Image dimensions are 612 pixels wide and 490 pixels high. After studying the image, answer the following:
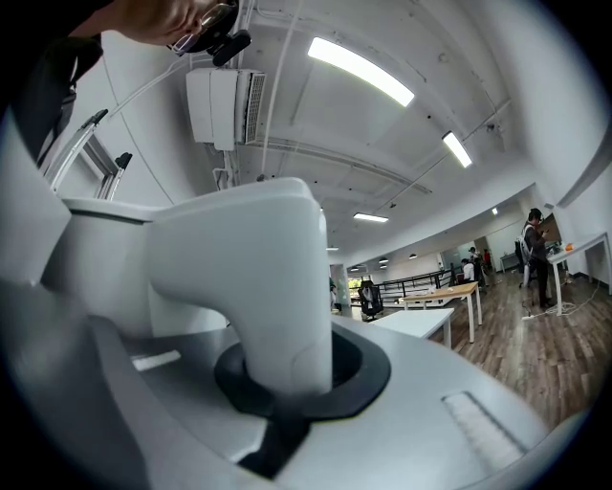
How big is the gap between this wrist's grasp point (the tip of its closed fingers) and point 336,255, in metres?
7.289

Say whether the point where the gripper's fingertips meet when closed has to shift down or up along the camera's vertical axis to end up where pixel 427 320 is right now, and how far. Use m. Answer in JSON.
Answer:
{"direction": "down", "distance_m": 0.508}

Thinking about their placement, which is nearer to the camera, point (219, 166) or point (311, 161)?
point (219, 166)

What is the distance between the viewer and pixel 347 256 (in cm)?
676.2

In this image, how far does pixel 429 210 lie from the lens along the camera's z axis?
3457mm

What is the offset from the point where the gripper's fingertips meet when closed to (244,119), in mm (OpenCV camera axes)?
(-696, -1376, 1092)

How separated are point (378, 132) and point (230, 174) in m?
2.434

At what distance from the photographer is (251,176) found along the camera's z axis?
284.6cm

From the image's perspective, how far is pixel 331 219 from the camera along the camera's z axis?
17.377 ft

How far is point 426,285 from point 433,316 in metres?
5.504

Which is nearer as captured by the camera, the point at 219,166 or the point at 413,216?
the point at 219,166

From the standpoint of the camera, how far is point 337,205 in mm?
4353

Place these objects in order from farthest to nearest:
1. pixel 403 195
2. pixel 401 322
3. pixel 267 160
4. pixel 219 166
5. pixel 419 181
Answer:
pixel 403 195 > pixel 419 181 > pixel 267 160 > pixel 219 166 > pixel 401 322

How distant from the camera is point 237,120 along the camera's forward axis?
118.2 centimetres

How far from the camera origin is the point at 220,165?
2.030 m

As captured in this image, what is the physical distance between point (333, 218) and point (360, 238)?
6.078 ft

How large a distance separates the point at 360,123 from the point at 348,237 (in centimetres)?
532.7

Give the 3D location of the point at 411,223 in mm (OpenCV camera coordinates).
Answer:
(3307, -579, 4059)

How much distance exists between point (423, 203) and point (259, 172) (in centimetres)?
460.7

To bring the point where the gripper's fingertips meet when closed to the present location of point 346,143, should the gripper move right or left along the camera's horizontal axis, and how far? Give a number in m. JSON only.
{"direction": "right", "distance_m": 0.641}

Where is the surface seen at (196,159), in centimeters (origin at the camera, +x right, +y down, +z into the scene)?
(-178.6, -130.0, 174.6)

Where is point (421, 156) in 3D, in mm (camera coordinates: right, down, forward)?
(2340, -1777, 2294)

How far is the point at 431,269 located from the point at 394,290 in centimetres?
177.1

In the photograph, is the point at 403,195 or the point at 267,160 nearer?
the point at 267,160

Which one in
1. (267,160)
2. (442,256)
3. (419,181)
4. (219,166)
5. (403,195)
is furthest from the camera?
(442,256)

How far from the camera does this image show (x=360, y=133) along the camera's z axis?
6.408ft

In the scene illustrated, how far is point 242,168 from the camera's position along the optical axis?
2.601m
